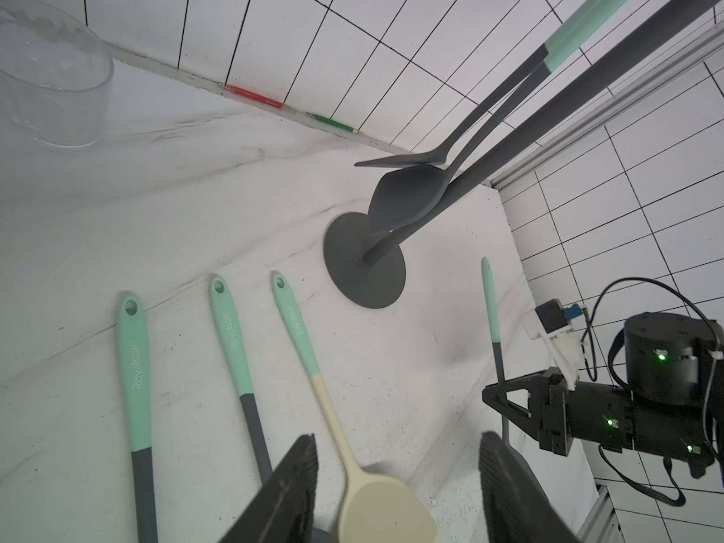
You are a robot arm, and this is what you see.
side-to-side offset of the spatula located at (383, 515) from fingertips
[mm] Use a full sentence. With respect to the gripper tips, the lateral displacement of the spatula located at (383, 515) is 11 millimetres to the left.
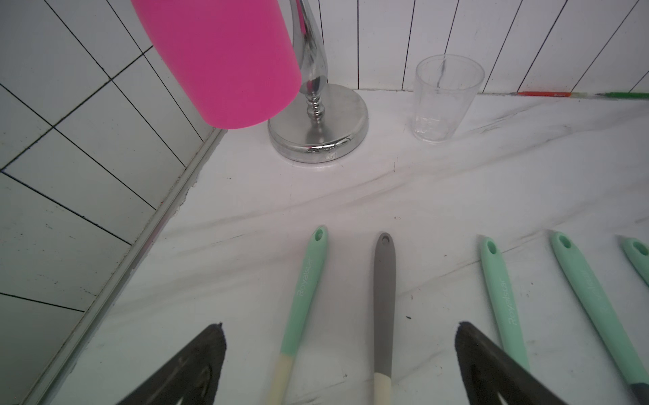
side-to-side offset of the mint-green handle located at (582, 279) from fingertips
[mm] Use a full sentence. With respect to the gripper tips, the lateral displacement of the mint-green handle located at (582, 279) is 208 millimetres to the right.
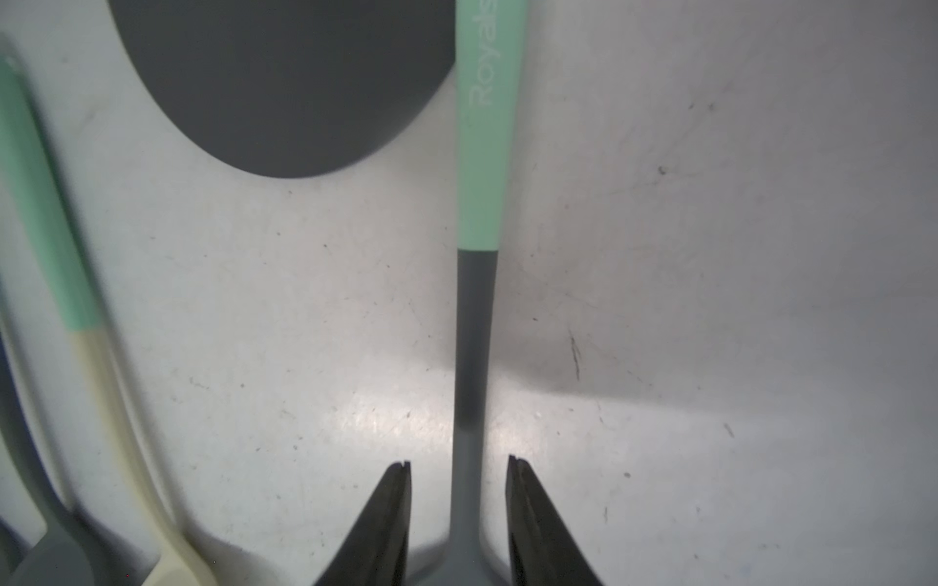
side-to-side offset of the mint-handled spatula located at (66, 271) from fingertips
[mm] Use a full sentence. With respect to the gripper tips, the lateral displacement of the mint-handled spatula located at (66, 271) is 173 millimetres to the left.
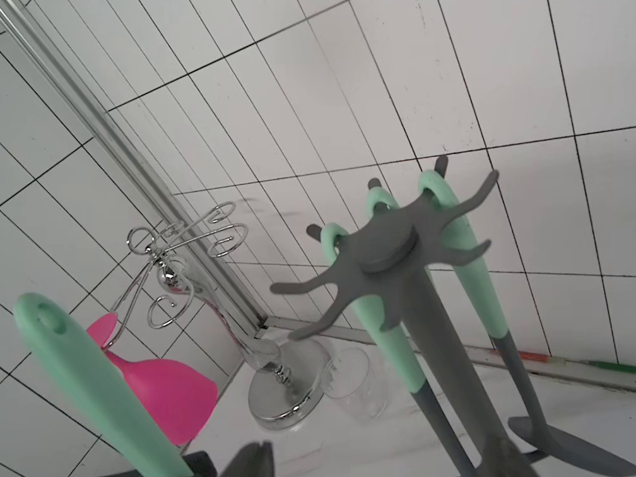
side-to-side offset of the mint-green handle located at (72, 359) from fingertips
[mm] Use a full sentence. With respect to the gripper tips, the lateral displacement of the mint-green handle located at (72, 359) is 115 millimetres to the left.
